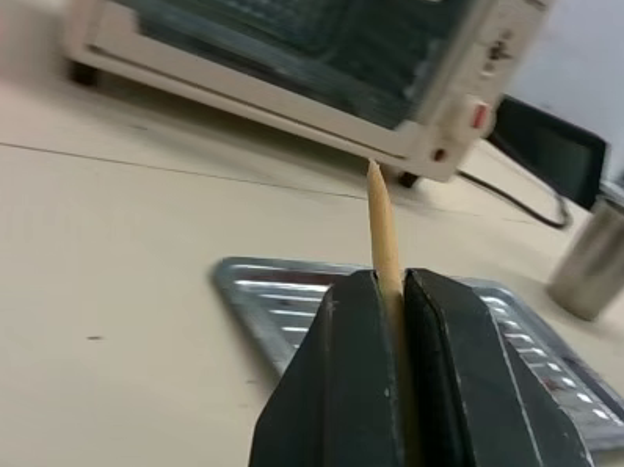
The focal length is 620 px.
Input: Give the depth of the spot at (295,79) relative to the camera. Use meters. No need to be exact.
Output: 0.44
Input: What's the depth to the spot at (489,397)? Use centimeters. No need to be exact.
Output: 6
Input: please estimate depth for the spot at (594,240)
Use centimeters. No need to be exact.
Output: 46
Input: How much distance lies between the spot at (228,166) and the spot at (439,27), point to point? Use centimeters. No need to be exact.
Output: 18
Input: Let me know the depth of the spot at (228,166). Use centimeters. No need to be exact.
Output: 40
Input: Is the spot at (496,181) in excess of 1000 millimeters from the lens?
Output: No
